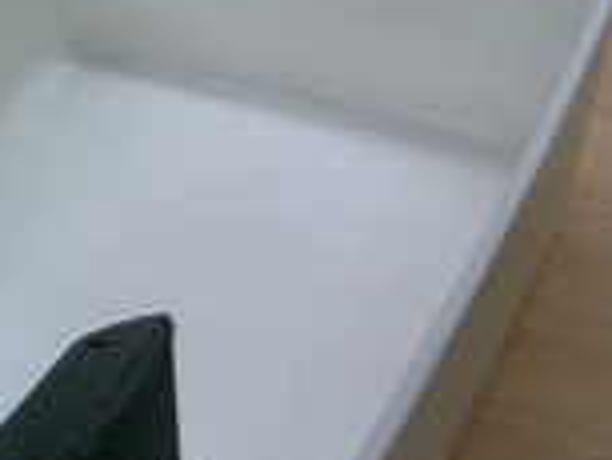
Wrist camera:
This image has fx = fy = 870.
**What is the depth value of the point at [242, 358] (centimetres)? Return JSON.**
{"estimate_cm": 22.0}

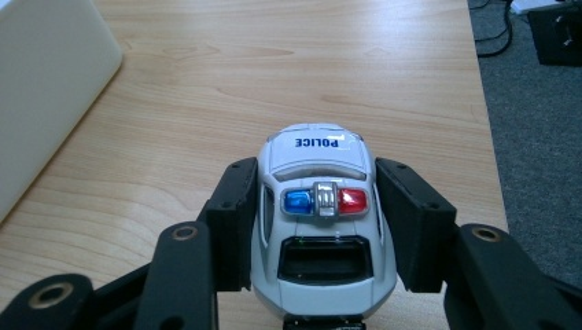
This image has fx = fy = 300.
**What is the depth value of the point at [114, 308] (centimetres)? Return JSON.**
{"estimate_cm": 6.2}

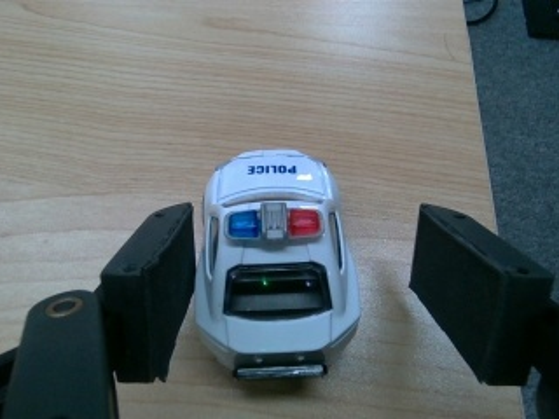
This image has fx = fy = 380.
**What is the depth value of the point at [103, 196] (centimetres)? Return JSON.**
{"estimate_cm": 13.2}

